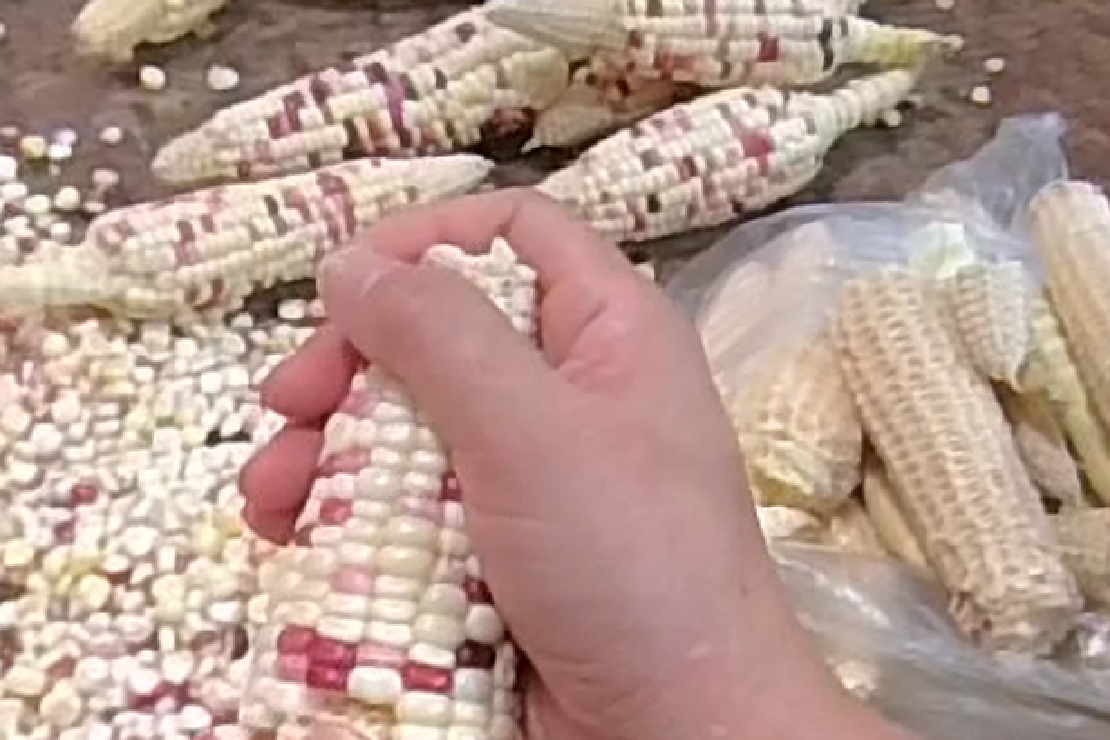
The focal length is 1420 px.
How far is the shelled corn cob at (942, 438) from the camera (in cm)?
38.4
